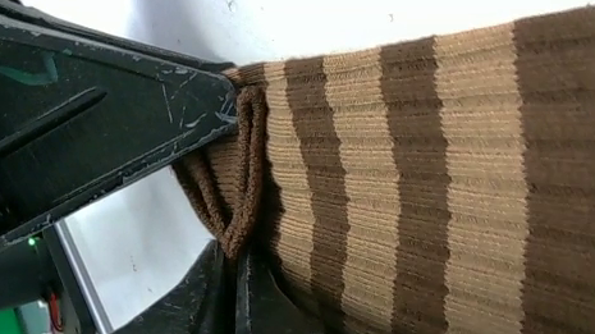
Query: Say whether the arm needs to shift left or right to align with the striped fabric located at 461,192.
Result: My answer: right.
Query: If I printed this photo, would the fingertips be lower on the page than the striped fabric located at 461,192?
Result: Yes.
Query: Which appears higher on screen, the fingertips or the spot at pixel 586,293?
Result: The fingertips are higher in the picture.
